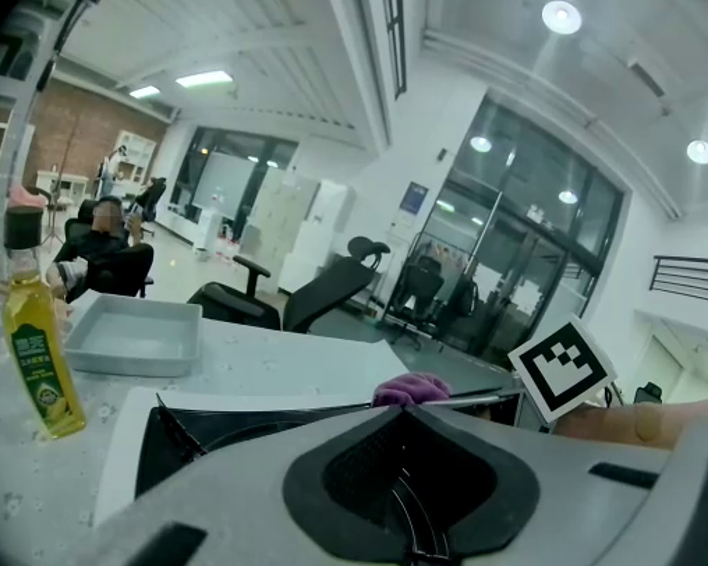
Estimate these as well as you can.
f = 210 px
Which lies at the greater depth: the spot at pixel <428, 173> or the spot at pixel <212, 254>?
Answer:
the spot at pixel <212, 254>
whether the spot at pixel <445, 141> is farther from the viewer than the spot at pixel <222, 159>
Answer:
no
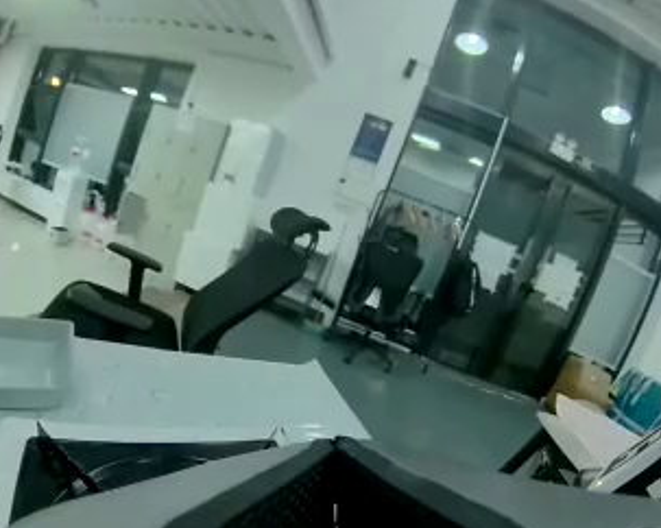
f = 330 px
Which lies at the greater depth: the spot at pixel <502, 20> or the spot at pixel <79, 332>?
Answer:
the spot at pixel <502, 20>
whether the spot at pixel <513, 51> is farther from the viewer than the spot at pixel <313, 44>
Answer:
yes
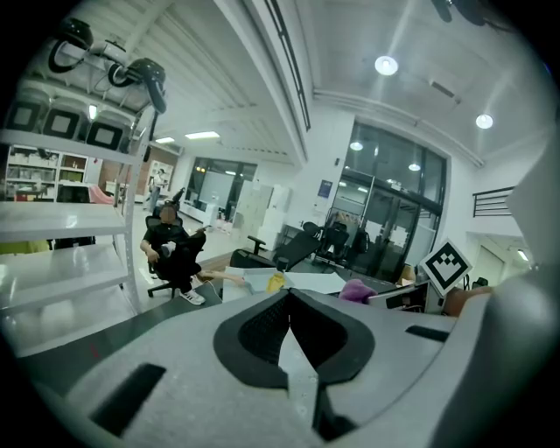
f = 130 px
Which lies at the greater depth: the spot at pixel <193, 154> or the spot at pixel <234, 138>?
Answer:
the spot at pixel <193, 154>
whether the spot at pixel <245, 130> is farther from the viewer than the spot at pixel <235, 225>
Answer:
no
